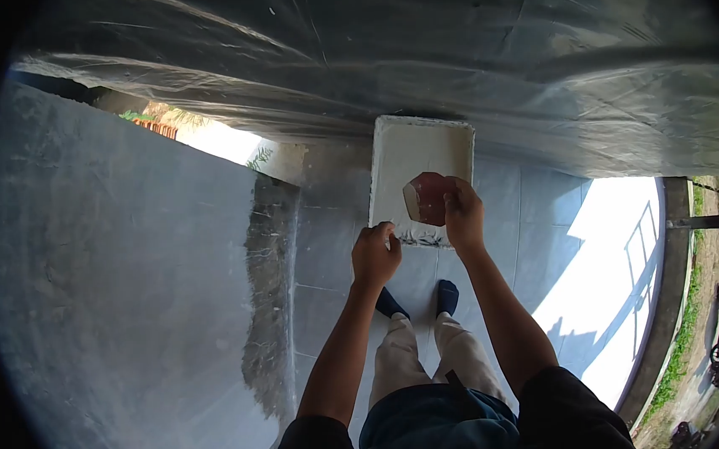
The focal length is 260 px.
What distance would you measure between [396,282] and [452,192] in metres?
0.825

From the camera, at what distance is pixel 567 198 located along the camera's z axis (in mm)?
975

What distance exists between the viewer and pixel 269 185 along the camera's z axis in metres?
0.974

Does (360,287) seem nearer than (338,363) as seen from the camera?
No

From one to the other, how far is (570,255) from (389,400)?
3.682ft

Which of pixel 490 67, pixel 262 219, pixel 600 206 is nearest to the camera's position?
pixel 490 67

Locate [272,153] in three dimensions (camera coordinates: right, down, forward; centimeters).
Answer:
(-47.5, -38.2, 130.7)

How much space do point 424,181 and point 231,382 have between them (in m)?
0.915

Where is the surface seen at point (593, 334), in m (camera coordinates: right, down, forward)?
(1.327, 0.647, 0.915)

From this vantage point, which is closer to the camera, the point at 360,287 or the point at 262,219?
the point at 360,287

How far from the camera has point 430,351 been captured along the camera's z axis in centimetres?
112.0

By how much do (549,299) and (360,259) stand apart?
3.692 feet

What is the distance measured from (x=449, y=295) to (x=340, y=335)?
0.859 metres

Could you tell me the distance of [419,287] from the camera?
44.79 inches

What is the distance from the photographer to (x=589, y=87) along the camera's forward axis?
0.255 m

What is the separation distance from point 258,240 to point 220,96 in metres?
0.560

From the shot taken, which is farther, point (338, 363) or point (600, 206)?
point (600, 206)

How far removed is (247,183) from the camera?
0.838m

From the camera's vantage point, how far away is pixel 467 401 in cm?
37.8

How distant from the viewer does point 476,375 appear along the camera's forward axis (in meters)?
0.499

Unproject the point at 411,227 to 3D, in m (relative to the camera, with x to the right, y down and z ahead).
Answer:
(0.141, 0.009, 0.700)

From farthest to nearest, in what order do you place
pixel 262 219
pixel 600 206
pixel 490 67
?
pixel 600 206 > pixel 262 219 > pixel 490 67

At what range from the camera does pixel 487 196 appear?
110.5 cm
